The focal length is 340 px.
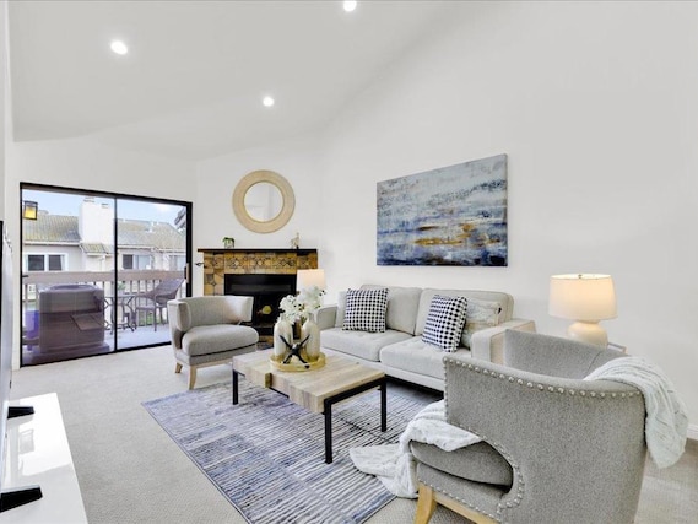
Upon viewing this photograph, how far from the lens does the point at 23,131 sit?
348 cm

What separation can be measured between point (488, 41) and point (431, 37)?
2.24ft

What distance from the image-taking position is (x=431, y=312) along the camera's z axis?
3196mm

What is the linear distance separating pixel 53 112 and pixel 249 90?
1959 millimetres

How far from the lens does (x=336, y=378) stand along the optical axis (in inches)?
90.3

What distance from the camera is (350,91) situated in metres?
4.36

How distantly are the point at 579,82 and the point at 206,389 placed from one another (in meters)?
4.08

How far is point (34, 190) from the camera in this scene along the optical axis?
12.4 ft

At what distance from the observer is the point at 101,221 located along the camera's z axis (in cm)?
427

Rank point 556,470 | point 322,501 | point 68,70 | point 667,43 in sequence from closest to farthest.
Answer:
point 556,470, point 322,501, point 667,43, point 68,70

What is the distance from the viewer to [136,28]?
272 cm

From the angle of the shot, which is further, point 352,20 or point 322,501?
point 352,20

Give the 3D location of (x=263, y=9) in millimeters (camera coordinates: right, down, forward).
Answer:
(-735, -2146, 2897)

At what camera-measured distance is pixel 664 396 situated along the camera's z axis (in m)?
1.09

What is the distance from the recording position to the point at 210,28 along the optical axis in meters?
2.92

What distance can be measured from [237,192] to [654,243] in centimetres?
469

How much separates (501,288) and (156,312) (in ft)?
14.8

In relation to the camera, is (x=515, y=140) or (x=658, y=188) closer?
(x=658, y=188)

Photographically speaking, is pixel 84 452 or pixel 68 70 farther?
pixel 68 70

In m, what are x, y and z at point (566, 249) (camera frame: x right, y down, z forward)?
(1.78, -0.10, 2.93)

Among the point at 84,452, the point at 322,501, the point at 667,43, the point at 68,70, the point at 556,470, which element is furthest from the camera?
the point at 68,70

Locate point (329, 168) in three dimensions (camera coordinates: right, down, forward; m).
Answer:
(-0.29, -1.31, 4.85)

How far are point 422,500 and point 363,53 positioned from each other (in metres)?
4.03
